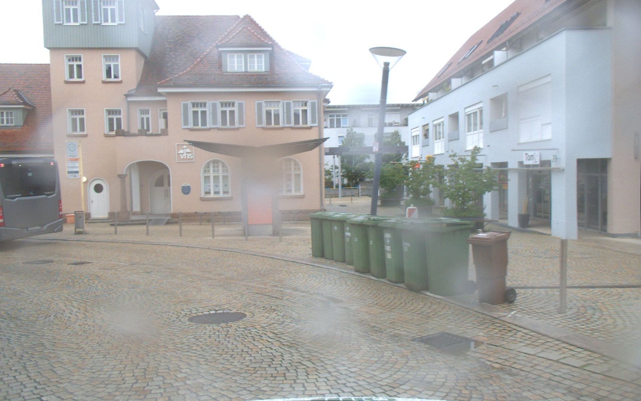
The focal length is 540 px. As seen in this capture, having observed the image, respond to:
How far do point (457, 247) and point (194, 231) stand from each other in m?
18.4

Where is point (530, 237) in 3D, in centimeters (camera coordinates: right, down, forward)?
(753, 140, 1979)

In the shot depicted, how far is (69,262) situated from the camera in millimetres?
15493

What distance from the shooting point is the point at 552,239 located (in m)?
18.6

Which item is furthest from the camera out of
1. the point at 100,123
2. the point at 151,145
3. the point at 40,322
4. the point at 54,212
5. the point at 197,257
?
the point at 100,123

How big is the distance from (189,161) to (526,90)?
1757 centimetres

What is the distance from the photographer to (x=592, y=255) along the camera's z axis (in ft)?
45.5

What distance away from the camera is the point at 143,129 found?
32724mm

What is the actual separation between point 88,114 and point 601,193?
1079 inches

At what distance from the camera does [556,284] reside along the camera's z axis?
9084 mm

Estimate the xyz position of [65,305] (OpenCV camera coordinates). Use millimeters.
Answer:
(-4209, 1667, 8720)

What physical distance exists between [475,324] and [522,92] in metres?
19.7

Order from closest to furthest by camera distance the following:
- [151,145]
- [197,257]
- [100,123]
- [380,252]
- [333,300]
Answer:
[333,300] → [380,252] → [197,257] → [151,145] → [100,123]

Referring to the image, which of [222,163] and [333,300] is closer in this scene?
[333,300]

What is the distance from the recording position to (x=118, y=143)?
2917cm

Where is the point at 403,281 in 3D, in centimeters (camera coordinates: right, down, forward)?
(133, 138, 925)

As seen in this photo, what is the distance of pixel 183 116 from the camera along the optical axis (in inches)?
1158

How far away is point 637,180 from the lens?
65.6 feet

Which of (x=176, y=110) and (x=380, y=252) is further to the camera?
(x=176, y=110)

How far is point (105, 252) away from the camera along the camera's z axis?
1737 cm

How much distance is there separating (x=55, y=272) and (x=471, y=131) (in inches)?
991

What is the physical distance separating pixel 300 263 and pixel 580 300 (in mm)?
6612

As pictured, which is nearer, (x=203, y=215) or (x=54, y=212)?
(x=54, y=212)
